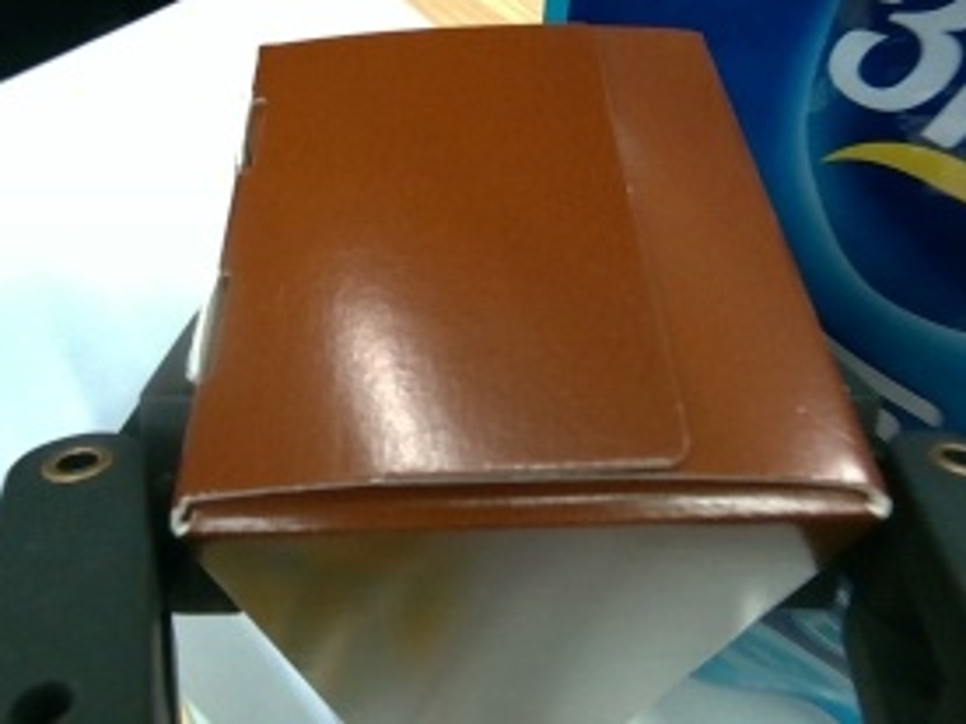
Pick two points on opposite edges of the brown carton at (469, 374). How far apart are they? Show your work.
Physical size ≈ 6.2 cm
Endpoints: (201, 374), (838, 374)
Apparent size = 838 - 201 = 637 px
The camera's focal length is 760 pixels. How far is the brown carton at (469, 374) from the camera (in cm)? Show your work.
Distance from the camera = focal length * physical size / apparent size = 760 * 6.2 / 637 = 7.4 cm
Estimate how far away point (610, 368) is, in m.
0.073
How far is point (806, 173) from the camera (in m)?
0.122
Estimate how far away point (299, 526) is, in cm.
6.6
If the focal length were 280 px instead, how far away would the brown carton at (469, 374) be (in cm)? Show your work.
Distance from the camera = focal length * physical size / apparent size = 280 * 6.2 / 637 = 2.7 cm
